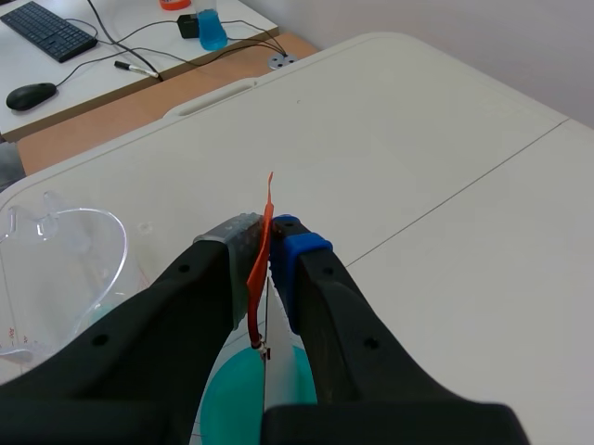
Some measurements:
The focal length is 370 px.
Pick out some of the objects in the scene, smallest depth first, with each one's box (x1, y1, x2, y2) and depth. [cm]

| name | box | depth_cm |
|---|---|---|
| clear plastic measuring cup | [0, 192, 148, 367] | 29.8 |
| black computer mouse | [6, 83, 58, 111] | 77.9 |
| flask with blue liquid | [193, 0, 227, 51] | 88.0 |
| black power adapter | [177, 14, 200, 39] | 90.8 |
| black keyboard | [0, 2, 97, 63] | 93.1 |

